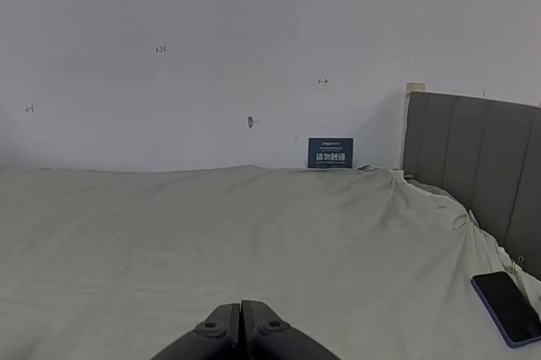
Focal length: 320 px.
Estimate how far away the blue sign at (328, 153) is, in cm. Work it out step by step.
Physical size ≈ 17.5 cm
Edges: (308, 153), (352, 153)
Size in pixels = 352 - 308 = 44 px
Depth = focal length × physical size / size in pixels = 320 × 17.5 / 44 = 127.3 cm
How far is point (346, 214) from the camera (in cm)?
74.0
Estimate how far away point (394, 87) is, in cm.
114.4
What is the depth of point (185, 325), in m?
0.411
